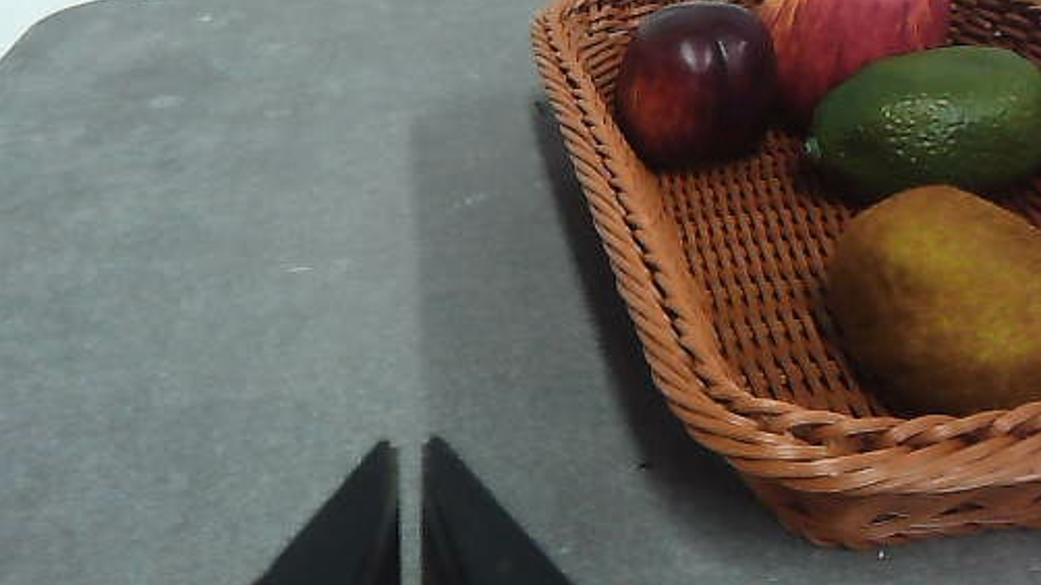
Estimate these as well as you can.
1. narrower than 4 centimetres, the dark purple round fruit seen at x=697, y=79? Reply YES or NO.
NO
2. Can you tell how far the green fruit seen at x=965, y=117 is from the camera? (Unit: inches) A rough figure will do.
12 inches
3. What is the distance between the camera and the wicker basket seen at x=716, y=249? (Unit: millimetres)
338 millimetres
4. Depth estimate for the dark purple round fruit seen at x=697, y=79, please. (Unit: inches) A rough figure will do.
14 inches
